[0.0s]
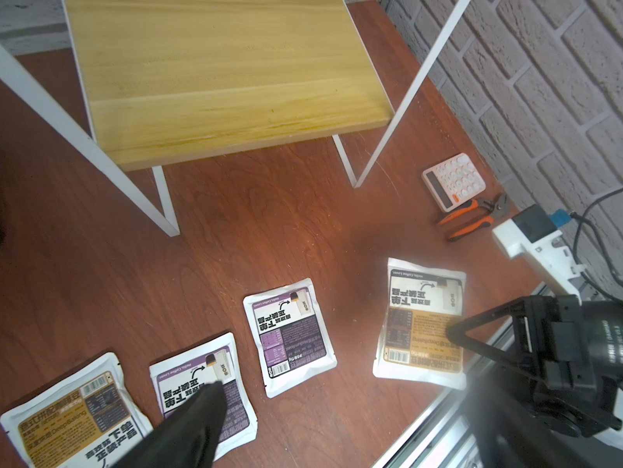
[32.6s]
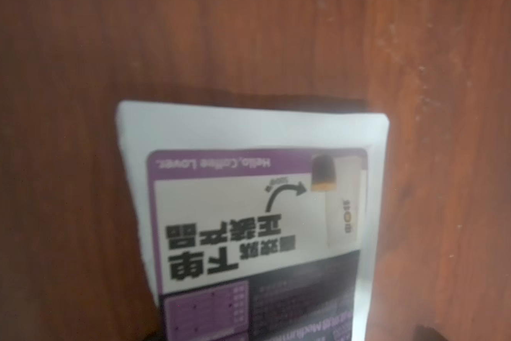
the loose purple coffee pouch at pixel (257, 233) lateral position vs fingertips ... left: 1.3 centimetres
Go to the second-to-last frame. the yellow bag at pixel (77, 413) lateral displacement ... left: 28.6 centimetres
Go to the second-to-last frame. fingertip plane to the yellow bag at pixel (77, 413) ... 10.6 centimetres
